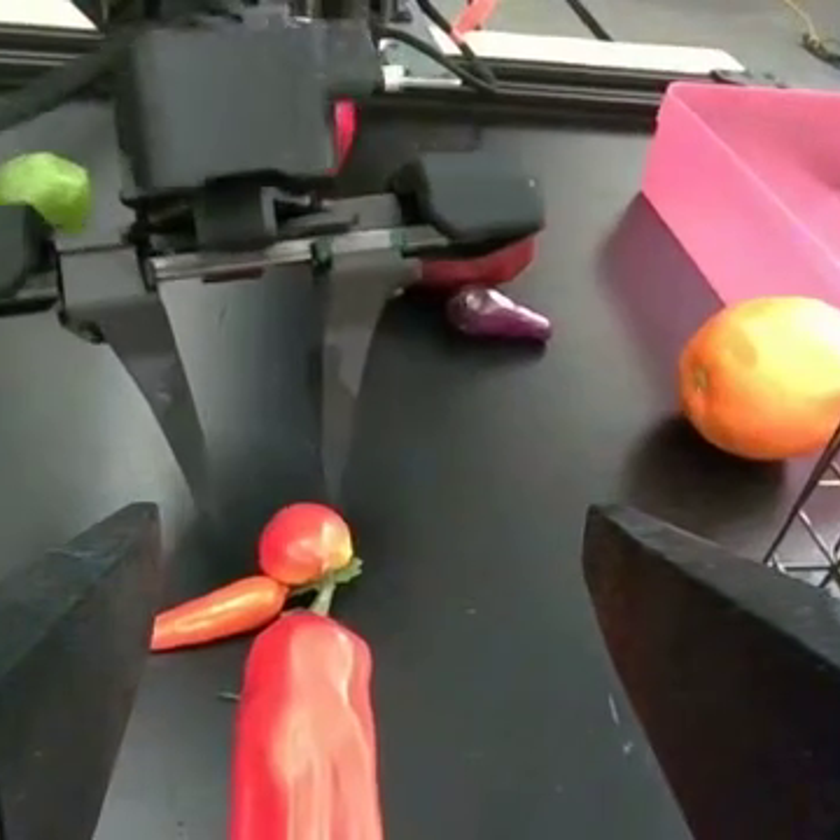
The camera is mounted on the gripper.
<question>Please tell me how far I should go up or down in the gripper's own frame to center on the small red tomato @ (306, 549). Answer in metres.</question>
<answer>0.077 metres down</answer>
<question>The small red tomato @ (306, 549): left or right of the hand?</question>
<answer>left</answer>
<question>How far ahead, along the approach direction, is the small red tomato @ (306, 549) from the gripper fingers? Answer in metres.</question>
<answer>0.129 metres</answer>
